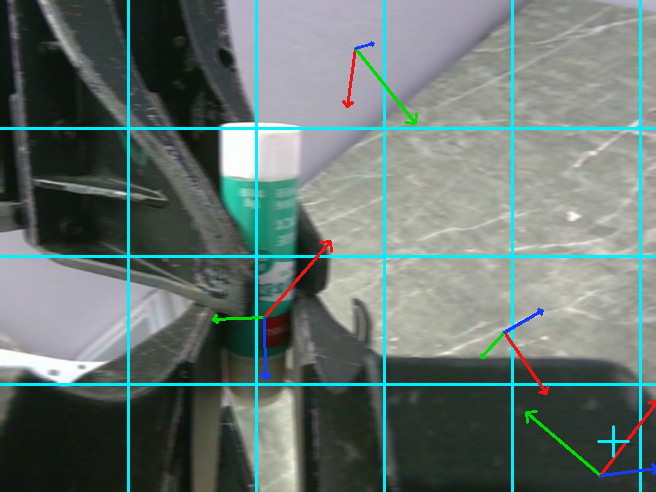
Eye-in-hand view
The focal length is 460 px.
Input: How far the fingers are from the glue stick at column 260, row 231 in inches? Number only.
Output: 1.7
